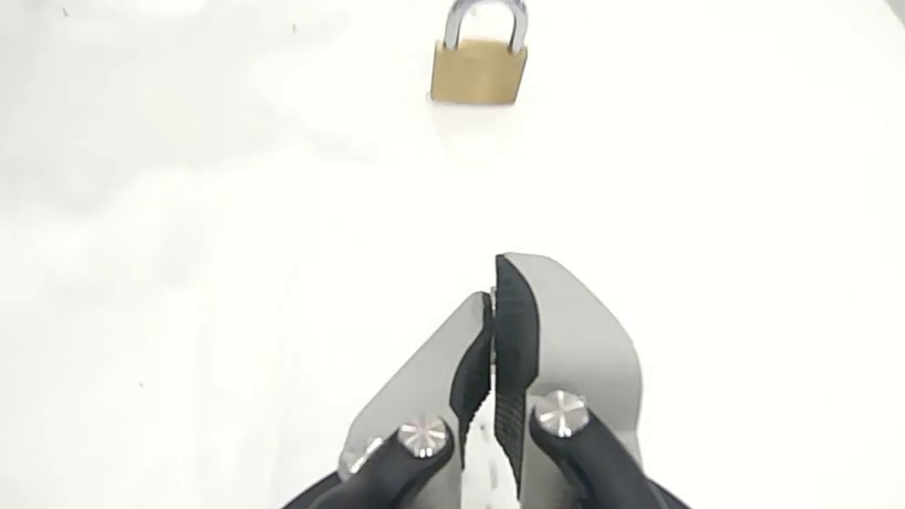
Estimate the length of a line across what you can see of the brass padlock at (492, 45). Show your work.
Actual size ≈ 4.1 cm
Edges: (440, 41), (527, 49)
Apparent size = √((527 − 440)² + (49 − 41)²) = 87 px
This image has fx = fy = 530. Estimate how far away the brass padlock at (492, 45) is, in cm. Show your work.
Distance = focal length × actual size / apparent size = 530 × 4.1 / 87 = 25.0 cm
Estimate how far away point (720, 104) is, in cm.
29.9
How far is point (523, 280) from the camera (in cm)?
10.6
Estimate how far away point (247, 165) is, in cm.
23.8
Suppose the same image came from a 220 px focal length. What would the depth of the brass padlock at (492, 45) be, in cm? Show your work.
Distance = focal length × actual size / apparent size = 220 × 4.1 / 87 = 10.4 cm
